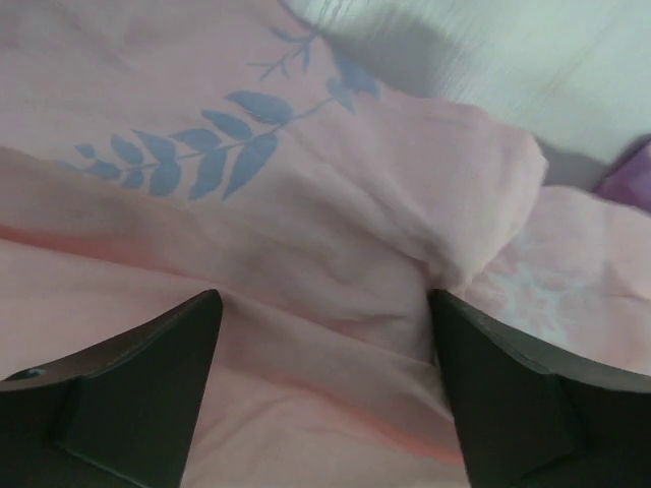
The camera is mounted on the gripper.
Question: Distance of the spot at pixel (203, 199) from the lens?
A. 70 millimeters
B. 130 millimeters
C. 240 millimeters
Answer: B.

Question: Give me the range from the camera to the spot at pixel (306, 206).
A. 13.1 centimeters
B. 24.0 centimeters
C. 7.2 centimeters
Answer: A.

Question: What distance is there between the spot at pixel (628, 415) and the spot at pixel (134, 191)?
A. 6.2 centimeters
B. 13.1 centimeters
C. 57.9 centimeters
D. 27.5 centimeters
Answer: B.

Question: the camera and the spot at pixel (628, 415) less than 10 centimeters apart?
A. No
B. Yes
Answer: B.

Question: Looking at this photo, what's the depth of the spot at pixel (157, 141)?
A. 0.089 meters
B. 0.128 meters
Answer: B.

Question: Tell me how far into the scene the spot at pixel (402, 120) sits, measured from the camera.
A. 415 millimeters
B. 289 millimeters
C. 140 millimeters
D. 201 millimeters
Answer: C.

